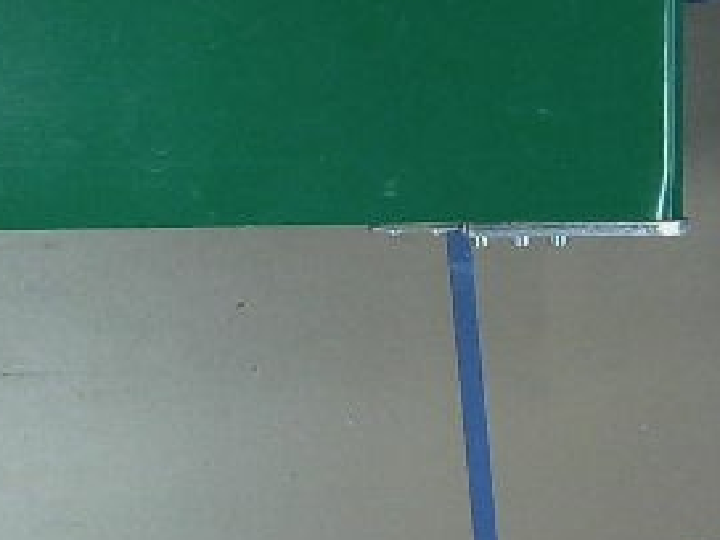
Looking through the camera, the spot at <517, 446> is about 20.7 in away.
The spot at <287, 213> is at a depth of 17.3 in.
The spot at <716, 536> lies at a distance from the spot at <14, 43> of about 13.8 in.
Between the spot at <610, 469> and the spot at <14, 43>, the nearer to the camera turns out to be the spot at <14, 43>.
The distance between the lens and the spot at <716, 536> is 21.0 in.
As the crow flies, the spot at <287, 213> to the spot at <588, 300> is 5.8 in.
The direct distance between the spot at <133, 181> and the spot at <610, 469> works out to 9.4 in.
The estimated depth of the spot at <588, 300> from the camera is 20.2 in.
